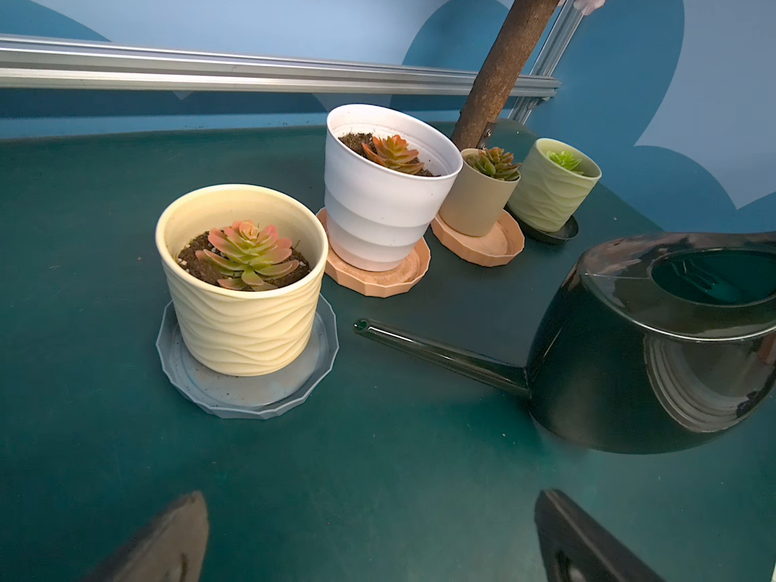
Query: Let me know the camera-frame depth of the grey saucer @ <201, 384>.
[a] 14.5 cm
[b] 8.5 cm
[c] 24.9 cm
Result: [c]
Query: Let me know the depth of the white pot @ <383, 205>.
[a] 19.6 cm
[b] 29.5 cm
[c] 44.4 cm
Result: [b]
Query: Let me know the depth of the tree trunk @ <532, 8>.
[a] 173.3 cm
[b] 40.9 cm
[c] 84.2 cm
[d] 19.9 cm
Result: [b]
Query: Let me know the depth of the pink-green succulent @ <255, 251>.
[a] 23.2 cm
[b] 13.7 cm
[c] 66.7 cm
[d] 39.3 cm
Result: [a]
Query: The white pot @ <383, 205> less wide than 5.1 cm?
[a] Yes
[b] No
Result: [b]
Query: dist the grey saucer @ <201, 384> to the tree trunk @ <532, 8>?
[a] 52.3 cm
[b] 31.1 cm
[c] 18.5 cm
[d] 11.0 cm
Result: [a]
